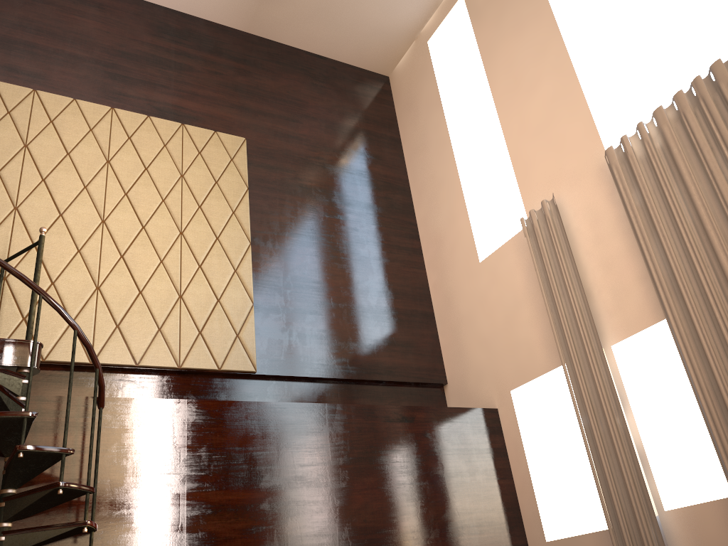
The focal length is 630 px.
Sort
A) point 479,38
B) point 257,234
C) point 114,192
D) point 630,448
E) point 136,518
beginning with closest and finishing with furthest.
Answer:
point 136,518, point 630,448, point 114,192, point 257,234, point 479,38

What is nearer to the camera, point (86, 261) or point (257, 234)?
point (86, 261)

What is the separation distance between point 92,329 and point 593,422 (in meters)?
3.53

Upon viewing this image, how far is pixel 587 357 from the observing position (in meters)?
4.31

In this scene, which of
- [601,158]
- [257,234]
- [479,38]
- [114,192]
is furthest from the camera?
[479,38]

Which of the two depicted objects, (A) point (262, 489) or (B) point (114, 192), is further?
(B) point (114, 192)

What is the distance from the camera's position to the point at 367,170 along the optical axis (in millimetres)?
6667

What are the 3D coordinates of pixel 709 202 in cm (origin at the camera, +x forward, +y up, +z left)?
(372, 41, -204)

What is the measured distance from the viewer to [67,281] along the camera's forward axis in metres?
4.58

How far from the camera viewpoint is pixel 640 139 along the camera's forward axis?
4.19m

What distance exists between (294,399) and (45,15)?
4.07 meters

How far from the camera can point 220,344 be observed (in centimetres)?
491

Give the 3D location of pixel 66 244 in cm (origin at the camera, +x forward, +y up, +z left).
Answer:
(470, 21, 222)

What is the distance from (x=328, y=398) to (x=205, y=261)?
1521mm

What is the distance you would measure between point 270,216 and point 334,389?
66.0 inches

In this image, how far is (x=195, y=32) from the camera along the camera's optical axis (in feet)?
21.1

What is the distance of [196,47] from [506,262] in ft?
12.3

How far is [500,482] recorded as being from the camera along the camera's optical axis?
15.9 feet

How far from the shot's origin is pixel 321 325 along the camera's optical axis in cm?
547

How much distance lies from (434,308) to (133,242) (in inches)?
112

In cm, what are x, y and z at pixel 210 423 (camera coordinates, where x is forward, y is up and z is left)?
(401, -96, 98)

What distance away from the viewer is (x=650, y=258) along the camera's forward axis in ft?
13.0

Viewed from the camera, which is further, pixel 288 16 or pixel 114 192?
pixel 288 16
